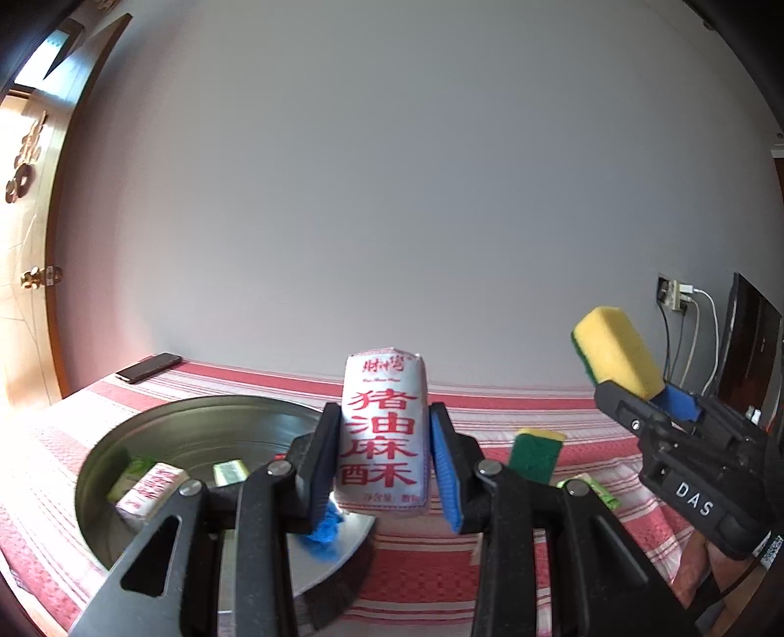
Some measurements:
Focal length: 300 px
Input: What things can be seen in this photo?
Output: Wrapped snacks, round bowl, sponges, phone, striped tablecloth, door, grippers, wall outlet
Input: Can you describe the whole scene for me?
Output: A gripper holds up a white packet with red Chinese writing over a table with a red and white striped cloth. A large round bowl with small packets sits on the left, and a second gripper on the right holds a yellow and green sponge. Behind the table are a plain grey wall, an open wooden door and a wall outlet with cables.
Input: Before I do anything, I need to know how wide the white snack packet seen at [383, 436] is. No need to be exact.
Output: Looks like 3 cm.
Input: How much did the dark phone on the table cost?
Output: I can't tell what the phone cost from a photo.
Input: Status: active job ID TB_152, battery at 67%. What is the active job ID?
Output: The active job ID is TB_152.
